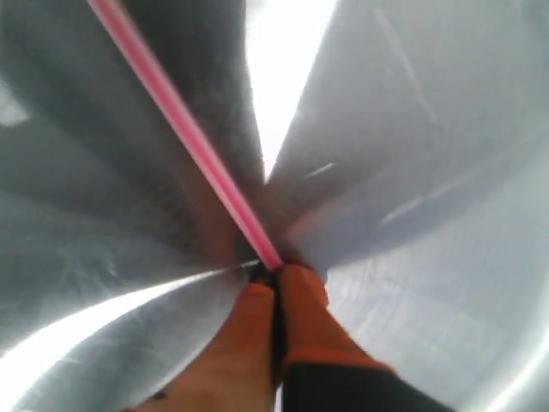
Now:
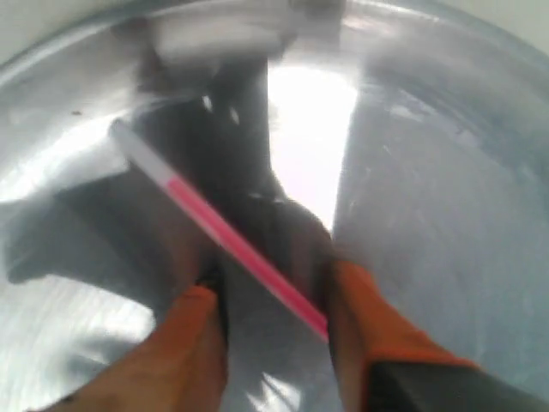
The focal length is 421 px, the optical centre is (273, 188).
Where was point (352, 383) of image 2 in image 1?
on the gripper
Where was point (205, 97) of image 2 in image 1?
out of view
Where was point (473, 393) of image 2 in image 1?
on the gripper
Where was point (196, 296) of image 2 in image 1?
on the gripper
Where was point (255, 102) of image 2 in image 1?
out of view
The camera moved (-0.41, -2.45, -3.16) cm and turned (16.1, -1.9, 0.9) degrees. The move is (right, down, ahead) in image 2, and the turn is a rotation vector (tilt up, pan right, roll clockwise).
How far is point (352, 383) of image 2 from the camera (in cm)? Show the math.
Same point in image 1: it moves with the camera, so can't triangulate
Depth by eye ≈ 8.9 cm
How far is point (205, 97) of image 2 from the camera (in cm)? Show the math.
Same point in image 1: out of view, so can't triangulate
Depth by eye ≈ 10.9 cm
